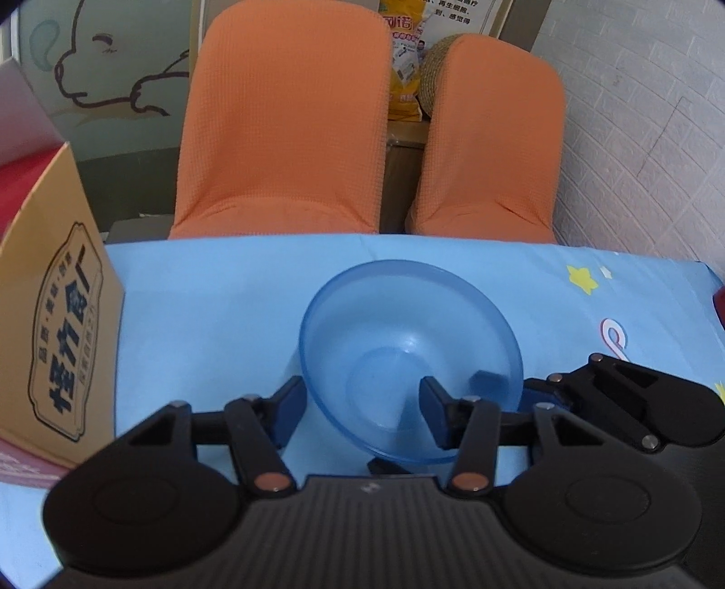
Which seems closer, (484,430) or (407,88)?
(484,430)

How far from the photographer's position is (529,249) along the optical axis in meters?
0.277

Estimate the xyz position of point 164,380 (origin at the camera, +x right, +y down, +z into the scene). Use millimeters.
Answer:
(-107, 41, 146)

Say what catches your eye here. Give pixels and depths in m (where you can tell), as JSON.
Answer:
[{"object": "light-blue tablecloth", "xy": [204, 308], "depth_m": 0.176}, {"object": "yellow cardboard box", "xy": [55, 335]}]

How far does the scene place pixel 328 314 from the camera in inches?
5.64

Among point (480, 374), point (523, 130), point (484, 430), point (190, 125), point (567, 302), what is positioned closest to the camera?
point (484, 430)

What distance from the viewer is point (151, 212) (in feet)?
3.559

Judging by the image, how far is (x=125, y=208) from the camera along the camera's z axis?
102.5 centimetres

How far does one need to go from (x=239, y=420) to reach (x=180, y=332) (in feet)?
0.357

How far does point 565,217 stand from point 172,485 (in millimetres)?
1031

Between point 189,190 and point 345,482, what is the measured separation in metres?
0.613

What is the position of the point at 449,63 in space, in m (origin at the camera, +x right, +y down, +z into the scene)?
(0.143, -0.456, 0.518)

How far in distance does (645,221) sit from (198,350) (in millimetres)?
869

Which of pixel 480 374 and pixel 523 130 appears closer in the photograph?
pixel 480 374

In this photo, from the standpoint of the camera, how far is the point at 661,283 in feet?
1.052

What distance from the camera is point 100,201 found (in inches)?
37.35

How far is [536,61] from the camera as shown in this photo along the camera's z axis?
543mm

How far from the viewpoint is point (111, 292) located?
0.478 feet
